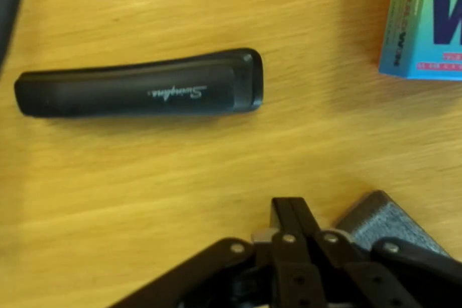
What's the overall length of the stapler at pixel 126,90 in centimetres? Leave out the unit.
16.5

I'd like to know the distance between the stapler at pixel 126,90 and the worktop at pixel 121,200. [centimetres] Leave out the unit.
10.9

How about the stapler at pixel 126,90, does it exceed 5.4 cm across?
No

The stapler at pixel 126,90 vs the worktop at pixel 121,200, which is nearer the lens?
stapler

